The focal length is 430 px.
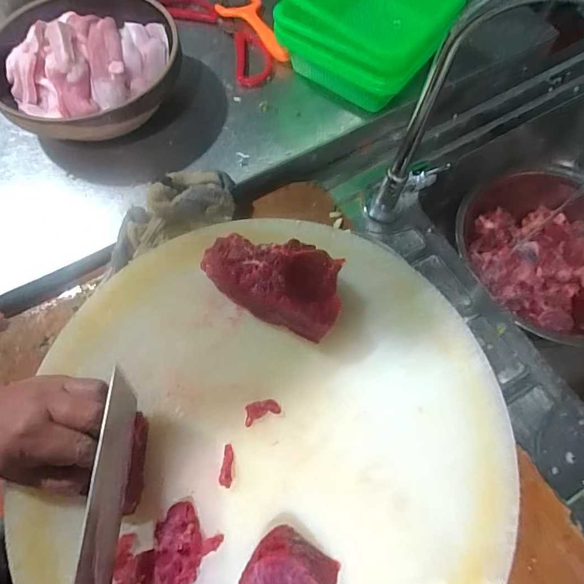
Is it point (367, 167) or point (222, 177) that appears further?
point (367, 167)

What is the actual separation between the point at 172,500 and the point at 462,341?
286mm

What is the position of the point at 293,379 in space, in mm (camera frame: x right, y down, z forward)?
(2, 78, 398)

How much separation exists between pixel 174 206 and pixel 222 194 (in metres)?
0.05

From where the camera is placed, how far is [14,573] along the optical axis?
1.125 feet

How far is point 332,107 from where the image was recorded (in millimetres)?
546

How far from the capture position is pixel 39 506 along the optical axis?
354 millimetres

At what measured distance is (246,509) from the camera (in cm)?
36.0

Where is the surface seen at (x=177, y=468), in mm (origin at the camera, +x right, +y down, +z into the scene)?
(-96, 145, 370)

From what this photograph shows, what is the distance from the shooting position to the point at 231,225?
45.7 cm

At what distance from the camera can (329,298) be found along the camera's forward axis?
37.5cm

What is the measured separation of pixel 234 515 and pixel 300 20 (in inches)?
19.54

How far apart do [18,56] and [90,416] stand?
42.0 cm

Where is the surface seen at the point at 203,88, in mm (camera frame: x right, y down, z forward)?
(-120, -277, 565)

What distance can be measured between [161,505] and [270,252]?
0.23 metres

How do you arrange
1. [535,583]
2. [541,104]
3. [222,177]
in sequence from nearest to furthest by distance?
[535,583]
[222,177]
[541,104]

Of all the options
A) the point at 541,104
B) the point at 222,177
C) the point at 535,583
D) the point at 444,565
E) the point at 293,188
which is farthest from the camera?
the point at 541,104

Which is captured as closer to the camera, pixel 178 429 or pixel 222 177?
pixel 178 429

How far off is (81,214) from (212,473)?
31.7 centimetres

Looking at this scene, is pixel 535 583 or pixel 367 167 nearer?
pixel 535 583

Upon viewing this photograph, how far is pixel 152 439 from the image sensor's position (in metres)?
0.38

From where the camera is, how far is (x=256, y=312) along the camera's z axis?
1.346 ft

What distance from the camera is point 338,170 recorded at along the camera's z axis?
0.56 metres
